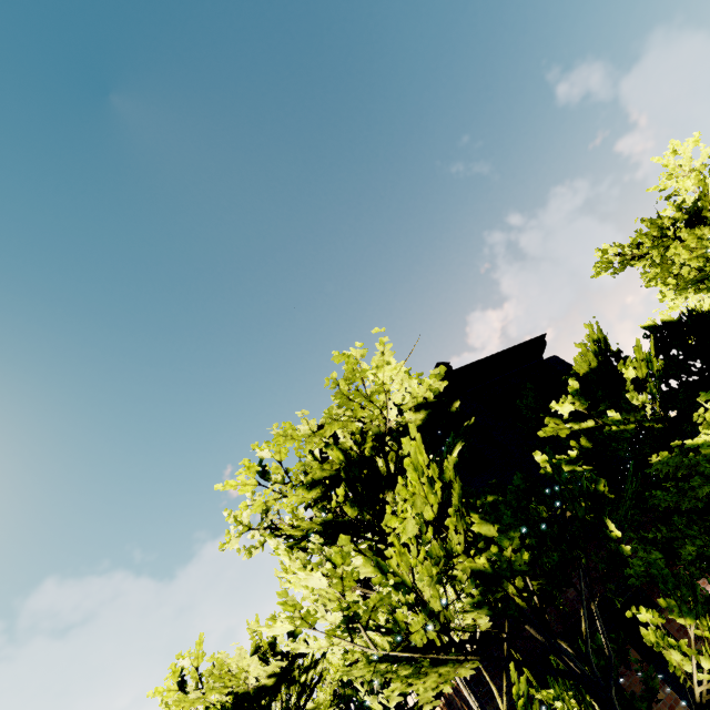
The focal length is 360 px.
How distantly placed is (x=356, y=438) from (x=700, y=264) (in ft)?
64.3

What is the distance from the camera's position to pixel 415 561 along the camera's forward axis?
2.97 metres

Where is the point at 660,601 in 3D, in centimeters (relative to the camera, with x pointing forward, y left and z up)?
(470, -405, -327)

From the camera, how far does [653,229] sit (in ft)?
55.9

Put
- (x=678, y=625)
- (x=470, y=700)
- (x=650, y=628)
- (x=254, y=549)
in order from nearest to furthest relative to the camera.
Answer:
1. (x=650, y=628)
2. (x=470, y=700)
3. (x=254, y=549)
4. (x=678, y=625)

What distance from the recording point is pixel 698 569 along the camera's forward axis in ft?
21.1

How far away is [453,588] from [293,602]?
439 centimetres

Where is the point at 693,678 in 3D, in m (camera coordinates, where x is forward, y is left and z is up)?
(4.13, -3.94, -3.76)

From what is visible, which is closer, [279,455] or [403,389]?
[403,389]

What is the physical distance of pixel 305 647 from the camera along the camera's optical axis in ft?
13.2

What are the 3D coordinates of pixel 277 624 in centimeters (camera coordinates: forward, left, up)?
(374, 81, -284)

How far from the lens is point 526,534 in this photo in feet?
12.5

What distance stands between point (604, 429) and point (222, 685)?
1005 cm

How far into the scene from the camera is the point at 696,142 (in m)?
17.0

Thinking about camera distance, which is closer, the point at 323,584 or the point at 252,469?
the point at 323,584

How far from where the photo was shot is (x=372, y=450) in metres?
6.39

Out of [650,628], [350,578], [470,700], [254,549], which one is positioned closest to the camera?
[350,578]

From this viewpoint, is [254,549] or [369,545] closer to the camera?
[369,545]

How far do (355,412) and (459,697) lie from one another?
26.8 ft

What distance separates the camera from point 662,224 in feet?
55.5

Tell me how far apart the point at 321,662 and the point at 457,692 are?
3.55 meters

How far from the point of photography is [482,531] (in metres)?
4.04

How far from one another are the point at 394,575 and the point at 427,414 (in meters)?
2.15
